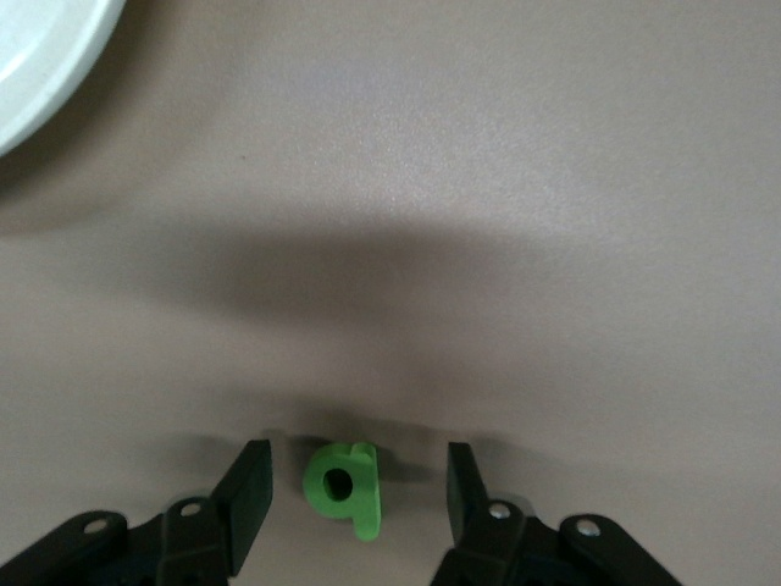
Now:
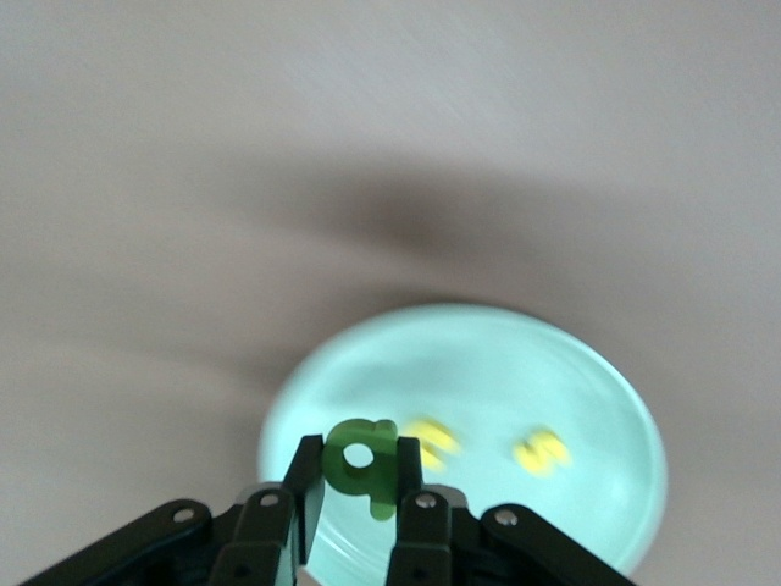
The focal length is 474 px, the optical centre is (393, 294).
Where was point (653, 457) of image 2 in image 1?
out of view
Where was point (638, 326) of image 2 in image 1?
out of view
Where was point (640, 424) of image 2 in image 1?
out of view
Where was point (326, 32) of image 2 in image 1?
out of view
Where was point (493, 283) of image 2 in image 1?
out of view
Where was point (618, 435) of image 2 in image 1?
out of view
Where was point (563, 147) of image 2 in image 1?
out of view
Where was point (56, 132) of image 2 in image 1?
[627, 362]
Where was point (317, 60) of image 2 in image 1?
out of view
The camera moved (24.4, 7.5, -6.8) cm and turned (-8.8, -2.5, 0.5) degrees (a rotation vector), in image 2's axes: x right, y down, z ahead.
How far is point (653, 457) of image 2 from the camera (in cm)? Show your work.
Match in image 1: out of view, so can't triangulate
Depth ≈ 22.9 cm
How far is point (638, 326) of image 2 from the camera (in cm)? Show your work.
Match in image 1: out of view, so can't triangulate
Depth ≈ 23.2 cm
